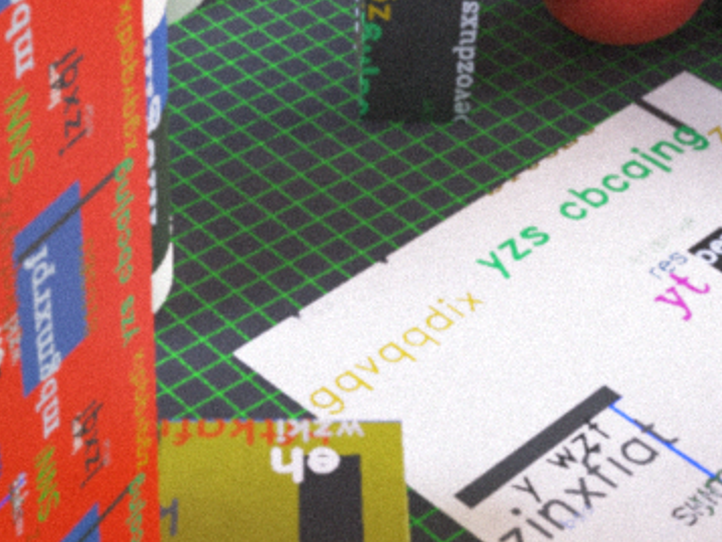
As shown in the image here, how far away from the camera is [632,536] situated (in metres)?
0.583

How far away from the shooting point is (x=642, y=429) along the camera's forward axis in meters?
0.614

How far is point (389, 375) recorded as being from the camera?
627 millimetres

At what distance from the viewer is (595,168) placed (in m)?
0.703

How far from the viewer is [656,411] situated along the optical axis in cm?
62.0

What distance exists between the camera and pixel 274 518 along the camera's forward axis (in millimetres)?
540

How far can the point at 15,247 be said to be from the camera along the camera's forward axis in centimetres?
39.5
